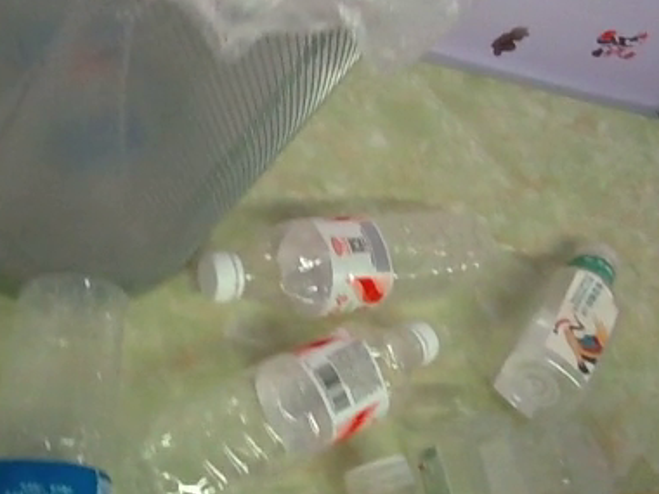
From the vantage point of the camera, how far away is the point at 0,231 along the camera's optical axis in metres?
0.326

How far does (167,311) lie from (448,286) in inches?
8.55

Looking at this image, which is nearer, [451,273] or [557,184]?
[451,273]

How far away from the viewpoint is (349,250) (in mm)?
448

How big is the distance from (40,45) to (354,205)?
365mm

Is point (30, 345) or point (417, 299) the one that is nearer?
point (30, 345)

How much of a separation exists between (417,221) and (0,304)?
0.286 metres

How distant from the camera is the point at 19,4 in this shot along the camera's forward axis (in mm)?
203

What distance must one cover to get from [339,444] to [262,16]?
12.39 inches

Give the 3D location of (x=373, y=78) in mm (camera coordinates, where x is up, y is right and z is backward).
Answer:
(159, 40, -660)

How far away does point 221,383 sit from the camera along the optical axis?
0.387 metres

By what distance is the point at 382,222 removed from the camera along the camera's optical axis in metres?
0.482

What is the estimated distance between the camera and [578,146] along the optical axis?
773mm

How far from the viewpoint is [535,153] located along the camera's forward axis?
727 mm

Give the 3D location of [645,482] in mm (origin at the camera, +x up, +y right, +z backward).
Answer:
(-189, 251, -564)

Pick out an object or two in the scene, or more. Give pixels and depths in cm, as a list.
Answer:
- bin (49,118): 24.9 cm

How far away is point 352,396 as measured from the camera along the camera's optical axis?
15.48 inches

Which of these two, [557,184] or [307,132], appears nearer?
[307,132]
